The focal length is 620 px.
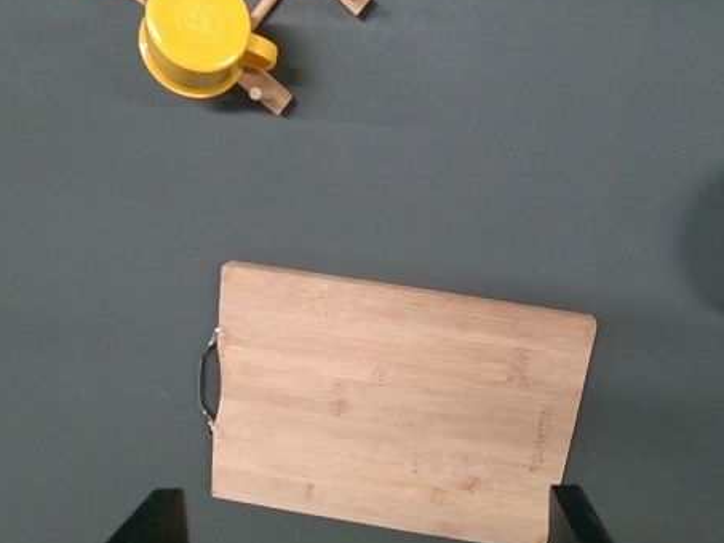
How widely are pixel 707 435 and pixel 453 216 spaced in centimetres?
30.4

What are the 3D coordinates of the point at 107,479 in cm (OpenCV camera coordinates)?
(-25.6, 21.1, 63.6)

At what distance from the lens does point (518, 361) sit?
1.751 ft

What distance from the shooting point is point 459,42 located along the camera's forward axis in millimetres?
495

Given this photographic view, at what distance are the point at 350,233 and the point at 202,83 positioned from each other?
0.554 feet

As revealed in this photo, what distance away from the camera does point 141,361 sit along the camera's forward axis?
60.1 cm

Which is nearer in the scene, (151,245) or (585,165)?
(585,165)

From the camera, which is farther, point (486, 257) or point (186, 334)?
point (186, 334)

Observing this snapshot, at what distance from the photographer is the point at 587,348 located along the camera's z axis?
52.1 cm

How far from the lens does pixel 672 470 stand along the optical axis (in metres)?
0.54

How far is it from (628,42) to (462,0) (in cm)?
13.4

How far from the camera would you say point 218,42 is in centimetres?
42.4

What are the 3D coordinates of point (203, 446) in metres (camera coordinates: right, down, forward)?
(-0.154, 0.171, 0.611)

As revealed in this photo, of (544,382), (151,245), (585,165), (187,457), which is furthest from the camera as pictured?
(187,457)

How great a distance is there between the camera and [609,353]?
1.734 feet

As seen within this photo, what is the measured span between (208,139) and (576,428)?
0.41 meters

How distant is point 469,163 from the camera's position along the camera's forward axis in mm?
514
